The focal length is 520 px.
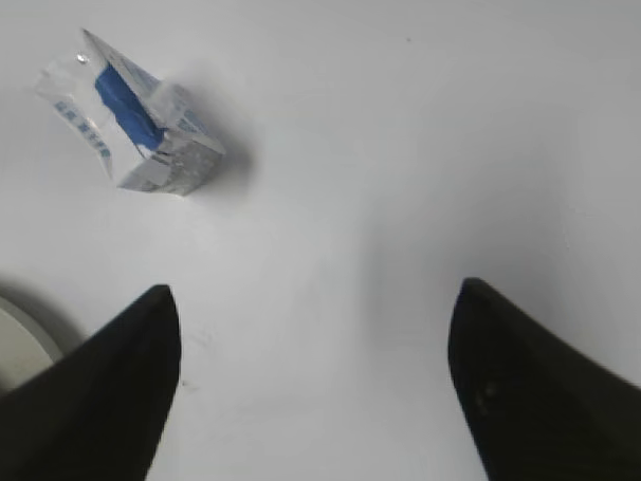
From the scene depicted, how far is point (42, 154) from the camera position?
324mm

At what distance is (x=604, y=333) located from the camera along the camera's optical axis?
31.2 centimetres

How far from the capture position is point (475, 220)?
1.020 ft

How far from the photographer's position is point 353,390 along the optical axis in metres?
0.33

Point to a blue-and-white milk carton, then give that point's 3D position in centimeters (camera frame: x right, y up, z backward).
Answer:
[130,121], at (-8.3, 5.2, -22.6)

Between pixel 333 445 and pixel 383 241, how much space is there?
5.14 inches

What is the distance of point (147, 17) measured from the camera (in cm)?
31.6

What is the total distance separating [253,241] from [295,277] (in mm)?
34

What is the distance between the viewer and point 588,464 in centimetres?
7.0

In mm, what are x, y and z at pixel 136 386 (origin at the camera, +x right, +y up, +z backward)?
(-33, -26, -95)

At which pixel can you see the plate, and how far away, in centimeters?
[7,335], 31.4 centimeters

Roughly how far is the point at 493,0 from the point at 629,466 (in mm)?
300

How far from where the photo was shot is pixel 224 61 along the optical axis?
31.4cm

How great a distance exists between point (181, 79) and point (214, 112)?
0.03 m

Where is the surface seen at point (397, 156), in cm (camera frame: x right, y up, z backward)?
(4.6, 5.1, -31.2)

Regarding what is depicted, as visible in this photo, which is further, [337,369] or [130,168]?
[337,369]

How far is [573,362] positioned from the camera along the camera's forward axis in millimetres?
87
